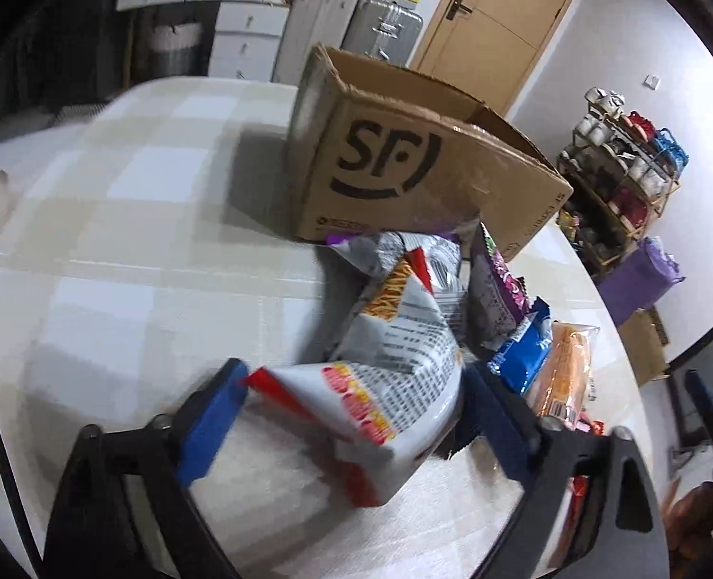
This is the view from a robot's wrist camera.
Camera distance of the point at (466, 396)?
0.102 meters
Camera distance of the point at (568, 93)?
1.622 meters
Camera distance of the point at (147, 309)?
0.114 meters
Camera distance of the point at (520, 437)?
0.062 meters
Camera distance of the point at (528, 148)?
0.190 meters
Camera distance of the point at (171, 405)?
0.096 meters
